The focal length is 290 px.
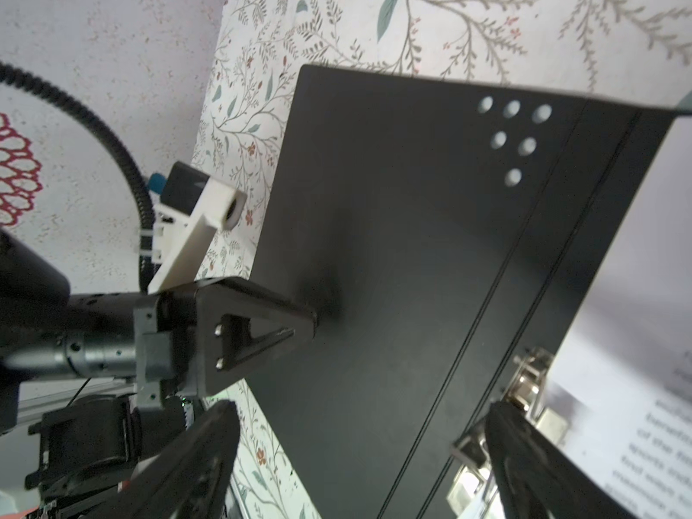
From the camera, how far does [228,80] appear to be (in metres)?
0.399

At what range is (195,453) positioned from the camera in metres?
0.075

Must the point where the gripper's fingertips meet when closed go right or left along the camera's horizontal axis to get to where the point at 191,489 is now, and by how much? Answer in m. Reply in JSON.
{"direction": "left", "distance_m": 0.043}

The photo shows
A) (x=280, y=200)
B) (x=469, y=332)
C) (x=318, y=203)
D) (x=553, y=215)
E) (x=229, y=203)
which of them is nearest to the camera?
(x=553, y=215)

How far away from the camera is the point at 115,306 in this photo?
206 millimetres

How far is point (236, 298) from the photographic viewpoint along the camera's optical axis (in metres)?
0.199

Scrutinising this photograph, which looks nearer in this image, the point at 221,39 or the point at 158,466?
the point at 158,466

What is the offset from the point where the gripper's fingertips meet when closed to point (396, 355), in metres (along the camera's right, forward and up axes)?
(0.028, 0.094, -0.010)

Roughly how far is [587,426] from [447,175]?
13.2cm

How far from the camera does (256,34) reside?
349 millimetres

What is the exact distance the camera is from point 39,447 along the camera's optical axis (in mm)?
308

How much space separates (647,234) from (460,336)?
91 mm

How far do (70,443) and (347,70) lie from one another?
0.433 meters

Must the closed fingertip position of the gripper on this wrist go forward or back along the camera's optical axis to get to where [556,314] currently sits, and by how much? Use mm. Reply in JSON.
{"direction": "forward", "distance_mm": 32}

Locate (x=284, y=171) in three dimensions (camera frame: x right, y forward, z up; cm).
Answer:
(-6.1, 29.1, 8.3)

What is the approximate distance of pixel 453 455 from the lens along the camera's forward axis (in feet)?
0.528

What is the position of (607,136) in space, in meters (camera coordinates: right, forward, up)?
(0.113, 0.116, 0.050)

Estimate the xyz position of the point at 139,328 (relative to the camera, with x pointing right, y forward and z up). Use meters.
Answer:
(-0.120, 0.177, -0.037)

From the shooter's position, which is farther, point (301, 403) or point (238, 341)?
point (301, 403)

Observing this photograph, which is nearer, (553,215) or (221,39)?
(553,215)

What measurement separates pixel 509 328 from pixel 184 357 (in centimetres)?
19.3

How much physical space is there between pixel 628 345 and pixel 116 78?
0.641 metres

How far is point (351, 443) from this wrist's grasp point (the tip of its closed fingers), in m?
0.143

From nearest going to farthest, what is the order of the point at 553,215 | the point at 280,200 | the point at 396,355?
1. the point at 553,215
2. the point at 396,355
3. the point at 280,200

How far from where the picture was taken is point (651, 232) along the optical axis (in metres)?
0.107

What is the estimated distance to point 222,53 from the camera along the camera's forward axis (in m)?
0.416

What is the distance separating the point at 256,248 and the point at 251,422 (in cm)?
17.5
